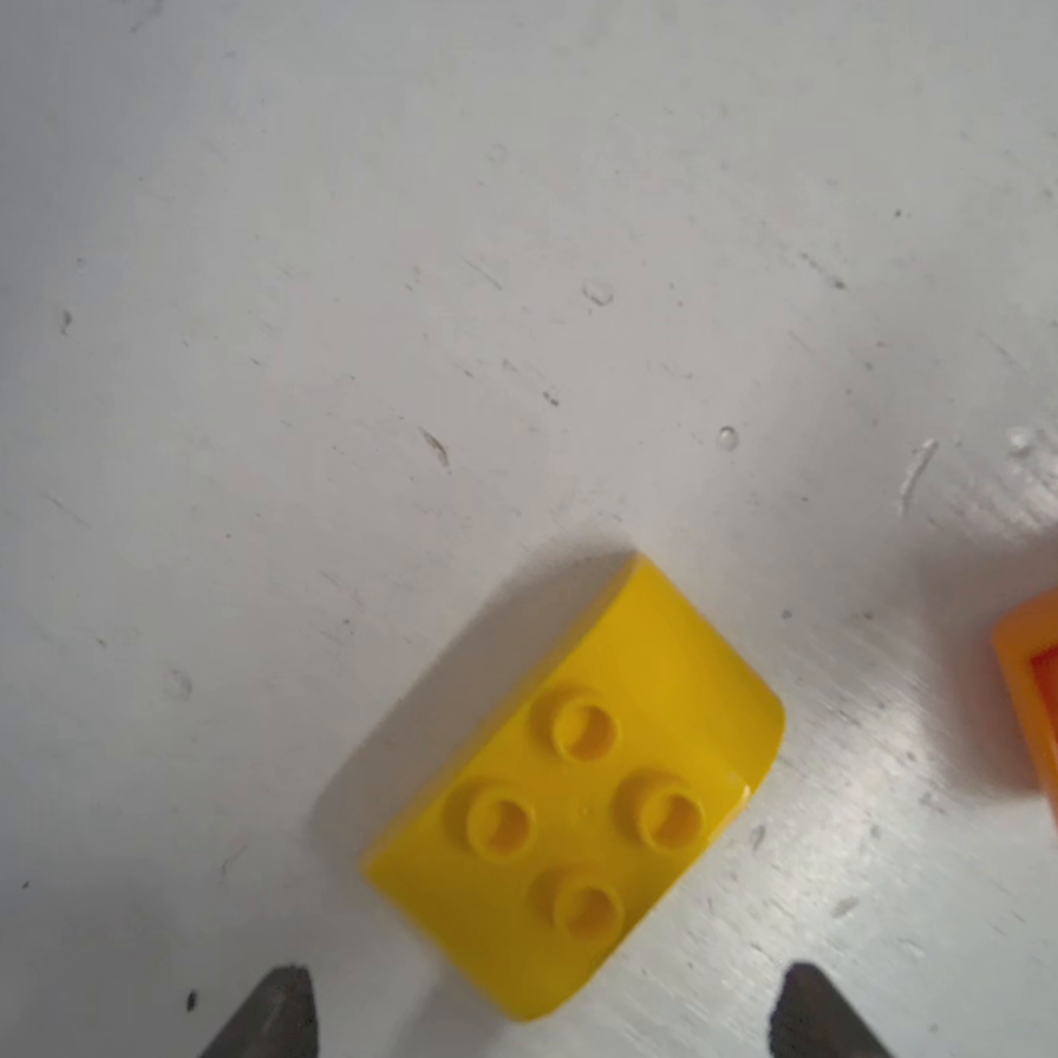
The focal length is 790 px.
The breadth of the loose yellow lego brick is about 3.2 cm.
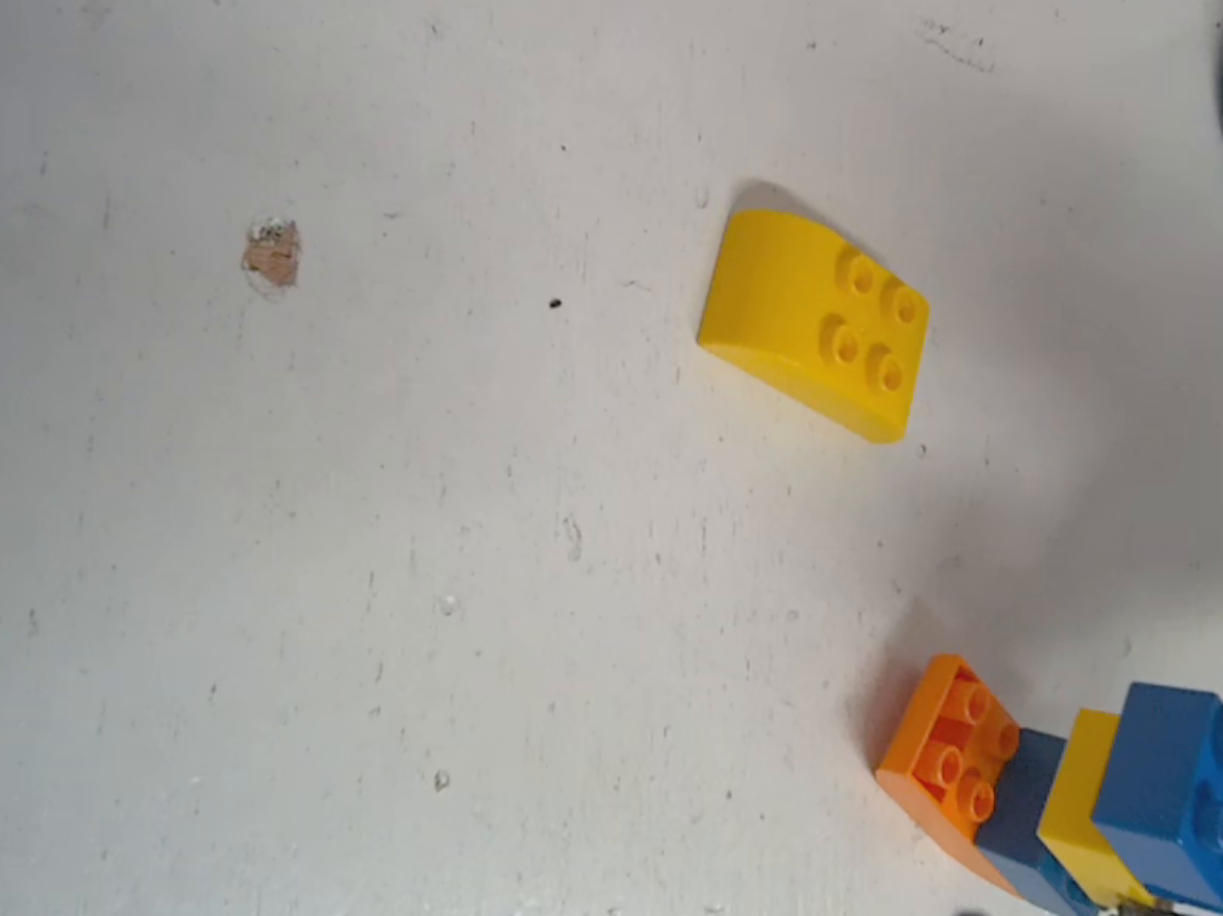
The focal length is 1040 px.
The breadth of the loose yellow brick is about 3.6 cm.
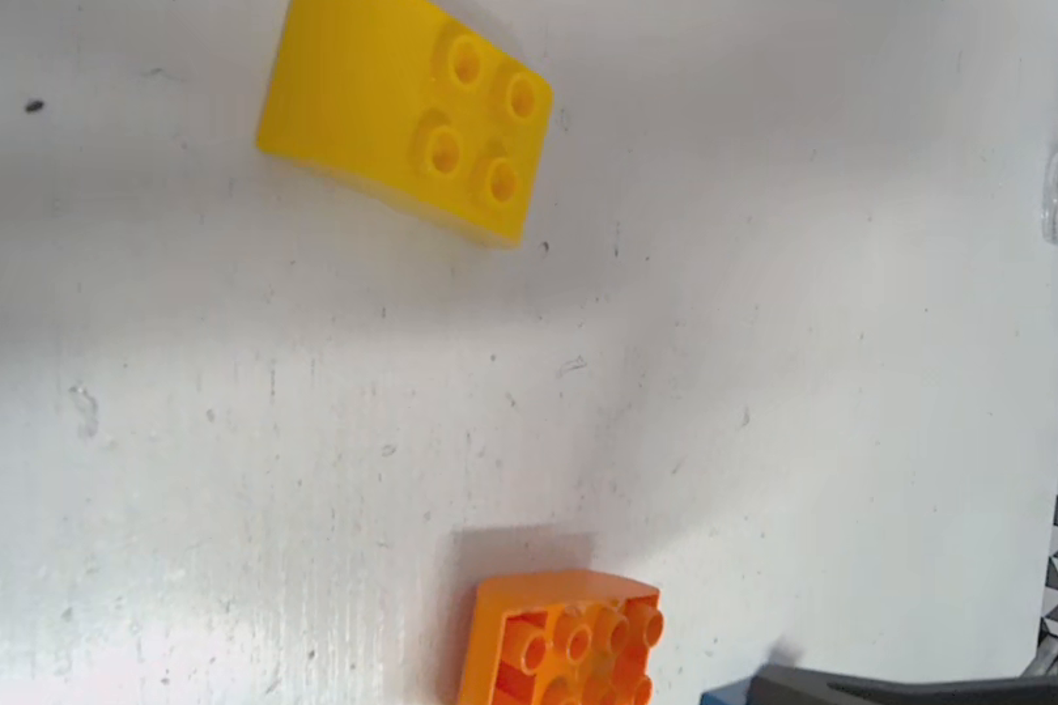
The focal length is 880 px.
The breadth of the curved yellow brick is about 3.5 cm.
